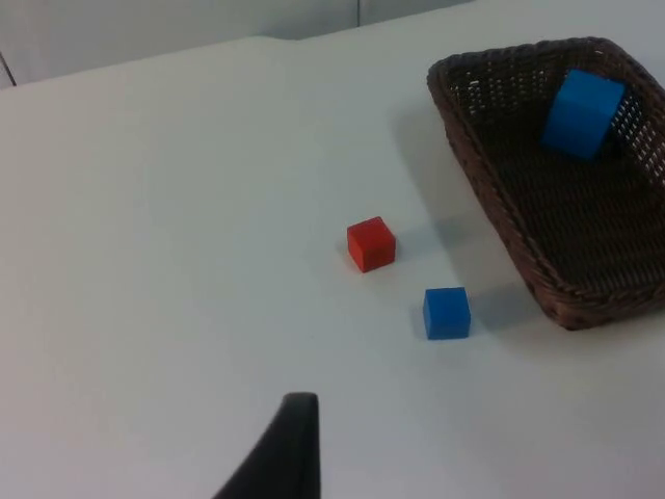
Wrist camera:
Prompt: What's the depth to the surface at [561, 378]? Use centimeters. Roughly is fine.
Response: 45 centimeters

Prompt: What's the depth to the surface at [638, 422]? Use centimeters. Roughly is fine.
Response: 42 centimeters

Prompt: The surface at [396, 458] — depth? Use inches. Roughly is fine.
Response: 16 inches

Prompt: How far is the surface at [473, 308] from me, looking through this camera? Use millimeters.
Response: 488 millimeters

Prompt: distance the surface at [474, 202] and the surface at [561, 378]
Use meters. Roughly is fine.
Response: 0.18 meters

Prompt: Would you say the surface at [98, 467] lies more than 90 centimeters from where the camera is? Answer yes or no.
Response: no

